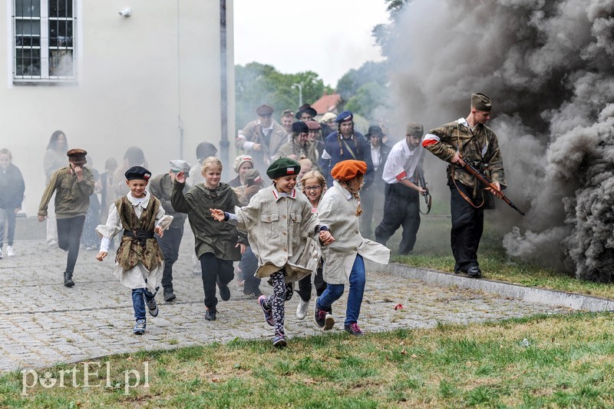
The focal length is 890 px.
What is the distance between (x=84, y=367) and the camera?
21.4 ft

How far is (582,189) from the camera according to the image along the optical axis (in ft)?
32.8

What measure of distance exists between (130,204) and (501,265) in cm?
512

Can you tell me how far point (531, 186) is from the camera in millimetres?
11109

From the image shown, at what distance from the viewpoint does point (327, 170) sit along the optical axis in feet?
43.0

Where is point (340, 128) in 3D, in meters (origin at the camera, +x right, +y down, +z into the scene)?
(0.49, -1.10, 12.88)

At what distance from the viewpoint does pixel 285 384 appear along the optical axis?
590 cm

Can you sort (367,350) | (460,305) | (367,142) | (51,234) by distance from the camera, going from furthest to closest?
(51,234) → (367,142) → (460,305) → (367,350)

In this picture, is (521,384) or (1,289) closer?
(521,384)

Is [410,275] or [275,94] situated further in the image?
[275,94]

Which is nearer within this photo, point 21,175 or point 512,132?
point 512,132

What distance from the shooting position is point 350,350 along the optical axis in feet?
22.5

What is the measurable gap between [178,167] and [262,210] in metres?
2.45

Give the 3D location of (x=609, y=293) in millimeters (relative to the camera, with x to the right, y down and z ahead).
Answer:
(2953, 867, 8656)

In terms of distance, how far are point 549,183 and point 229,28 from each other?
10.6 metres

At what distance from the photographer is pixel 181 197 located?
8.68m

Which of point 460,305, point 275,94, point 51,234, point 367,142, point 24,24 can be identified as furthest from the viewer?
point 275,94

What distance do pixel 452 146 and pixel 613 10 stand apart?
2337 mm

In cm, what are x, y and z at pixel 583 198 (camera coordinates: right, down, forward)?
(305, -6, 976)

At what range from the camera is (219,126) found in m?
19.6

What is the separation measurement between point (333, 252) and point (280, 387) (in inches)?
82.4

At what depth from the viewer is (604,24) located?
32.6 ft

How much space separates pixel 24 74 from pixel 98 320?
1181cm
